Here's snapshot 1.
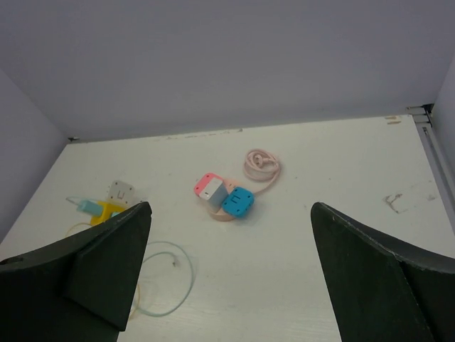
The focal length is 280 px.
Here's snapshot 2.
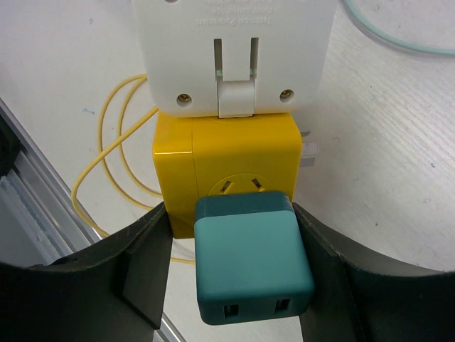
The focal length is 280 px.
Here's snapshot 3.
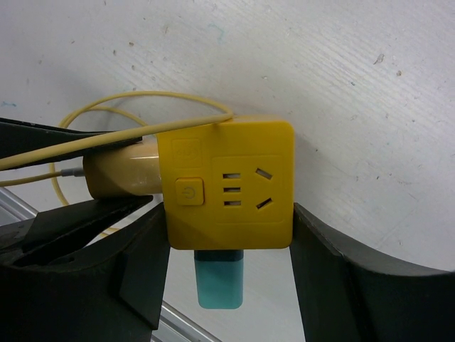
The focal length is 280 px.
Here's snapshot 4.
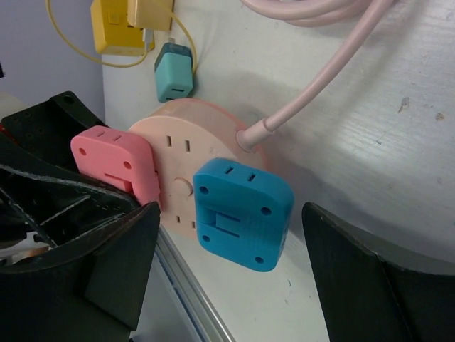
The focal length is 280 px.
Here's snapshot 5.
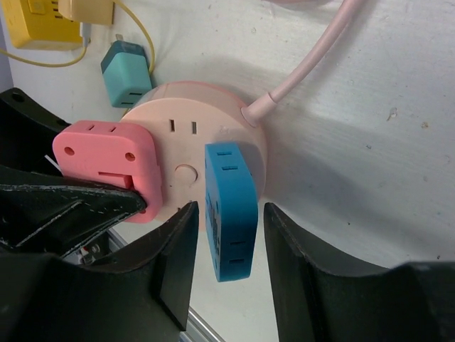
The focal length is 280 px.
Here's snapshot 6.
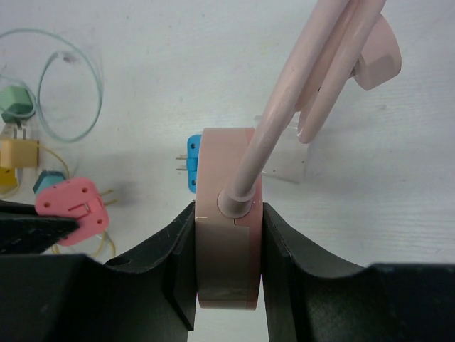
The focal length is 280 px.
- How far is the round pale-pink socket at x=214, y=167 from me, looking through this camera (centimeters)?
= 12.1
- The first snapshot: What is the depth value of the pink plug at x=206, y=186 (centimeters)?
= 60.3
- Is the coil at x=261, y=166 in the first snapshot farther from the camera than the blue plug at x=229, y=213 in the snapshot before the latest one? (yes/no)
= Yes
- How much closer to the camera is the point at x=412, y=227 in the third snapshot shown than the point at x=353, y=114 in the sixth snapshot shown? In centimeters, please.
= 5.9
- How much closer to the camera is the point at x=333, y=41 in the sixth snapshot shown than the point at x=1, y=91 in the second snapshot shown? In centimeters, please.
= 23.9
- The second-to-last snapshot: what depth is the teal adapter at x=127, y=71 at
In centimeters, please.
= 23.2
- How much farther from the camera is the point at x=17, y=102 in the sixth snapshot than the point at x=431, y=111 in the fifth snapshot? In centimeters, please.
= 27.5
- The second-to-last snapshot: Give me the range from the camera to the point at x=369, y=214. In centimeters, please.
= 15.9
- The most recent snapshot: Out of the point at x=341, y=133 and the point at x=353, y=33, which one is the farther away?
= point at x=341, y=133
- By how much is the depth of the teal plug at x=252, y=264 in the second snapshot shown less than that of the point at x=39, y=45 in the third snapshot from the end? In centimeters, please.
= 46.8
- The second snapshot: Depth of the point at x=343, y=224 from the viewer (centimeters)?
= 19.0
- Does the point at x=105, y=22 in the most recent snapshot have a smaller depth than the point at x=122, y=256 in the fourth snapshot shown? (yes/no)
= No
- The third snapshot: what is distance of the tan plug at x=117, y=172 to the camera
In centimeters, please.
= 13.5
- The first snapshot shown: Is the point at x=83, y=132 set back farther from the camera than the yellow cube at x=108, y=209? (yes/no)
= Yes
